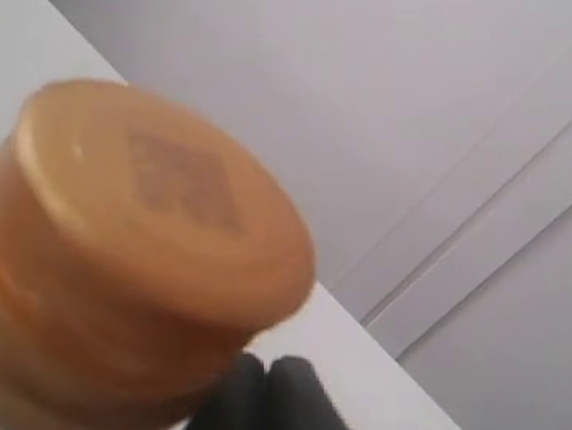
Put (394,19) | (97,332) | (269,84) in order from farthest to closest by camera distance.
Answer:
1. (269,84)
2. (394,19)
3. (97,332)

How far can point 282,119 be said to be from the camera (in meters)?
1.025

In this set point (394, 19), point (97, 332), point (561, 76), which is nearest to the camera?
point (97, 332)

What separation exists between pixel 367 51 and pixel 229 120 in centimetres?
22.0

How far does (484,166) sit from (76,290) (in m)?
0.884

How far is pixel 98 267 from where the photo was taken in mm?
76

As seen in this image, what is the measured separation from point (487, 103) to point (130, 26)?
0.510 metres

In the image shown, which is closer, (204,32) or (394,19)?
(394,19)

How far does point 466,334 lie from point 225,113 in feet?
1.414

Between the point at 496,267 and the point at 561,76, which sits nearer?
the point at 561,76

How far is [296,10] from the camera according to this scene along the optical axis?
0.975m

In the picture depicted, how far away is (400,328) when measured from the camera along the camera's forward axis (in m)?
1.033

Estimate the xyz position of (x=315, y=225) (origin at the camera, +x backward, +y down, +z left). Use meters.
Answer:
(-1.047, 0.014, -0.039)

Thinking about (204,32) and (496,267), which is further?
(204,32)

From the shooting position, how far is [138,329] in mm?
80

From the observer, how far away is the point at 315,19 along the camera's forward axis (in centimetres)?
96.8

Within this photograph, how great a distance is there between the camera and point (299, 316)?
0.510 metres

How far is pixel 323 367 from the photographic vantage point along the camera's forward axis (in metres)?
0.488

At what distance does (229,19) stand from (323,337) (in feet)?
2.031

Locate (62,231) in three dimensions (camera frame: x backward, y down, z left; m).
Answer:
(-0.076, 0.002, 0.022)

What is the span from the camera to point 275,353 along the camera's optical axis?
471 millimetres

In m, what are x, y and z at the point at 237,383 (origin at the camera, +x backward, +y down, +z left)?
(-0.104, 0.022, 0.006)

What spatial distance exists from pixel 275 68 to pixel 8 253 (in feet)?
3.114
